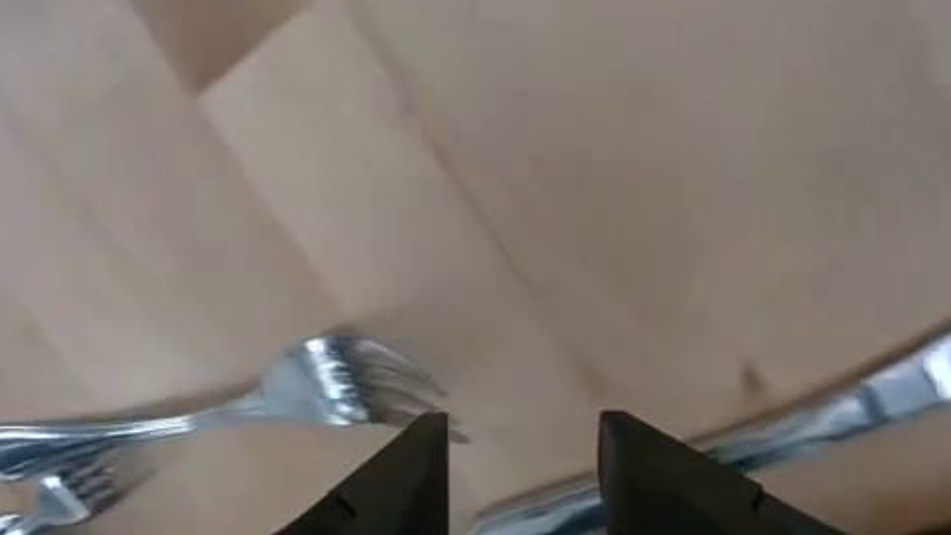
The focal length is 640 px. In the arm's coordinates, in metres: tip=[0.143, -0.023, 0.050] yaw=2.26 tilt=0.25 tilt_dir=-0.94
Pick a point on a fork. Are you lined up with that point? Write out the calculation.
Fork: pixel (340, 382)
Spot straight below the gripper: (563, 337)
Offset right in the image ≈ -0.062 m
Offset up in the image ≈ -0.019 m
Image right, in the arm's axes = (cos(yaw), sin(yaw)) = (cos(2.26), sin(2.26)) = (-0.636, 0.772)
Image up, in the arm's axes = (-sin(yaw), cos(yaw)) = (-0.772, -0.636)
Move = offset right · image right + offset up · image up = -0.062 · (-0.636, 0.772) + (-0.019) · (-0.772, -0.636) = (0.054, -0.036) m
Target = tip + move = (0.143, -0.023) + (0.054, -0.036) = (0.197, -0.059) m
Length of the move = √(0.054² + (-0.036)²) = 0.065 m
Lined up (within 0.02 m)? 0.065 ≥ 0.02, so no
